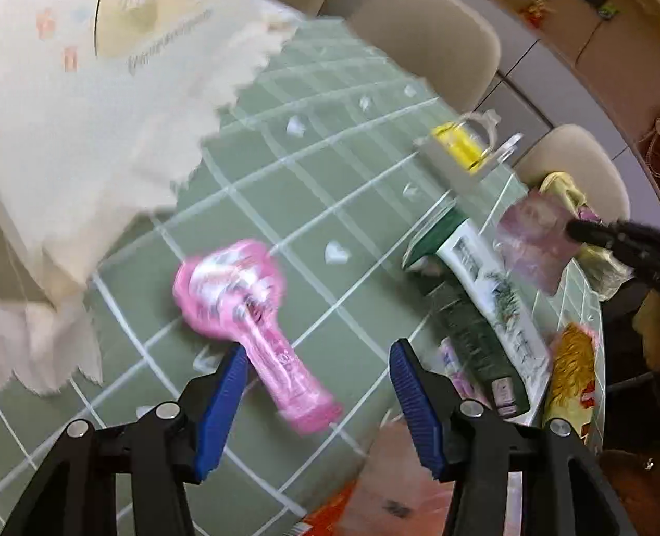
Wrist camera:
* **estimated depth of the pink wrapper near 247,314:** 0.134 meters
* **the point at 321,282 or the point at 390,28 in front:** the point at 321,282
* **the point at 459,329 distance from lens:** 0.196 meters
* **the point at 186,353 range from camera:** 0.131 meters
* **farthest of the point at 330,226 and the point at 496,221:** the point at 496,221
* **the point at 571,290 camera distance:** 0.316 meters
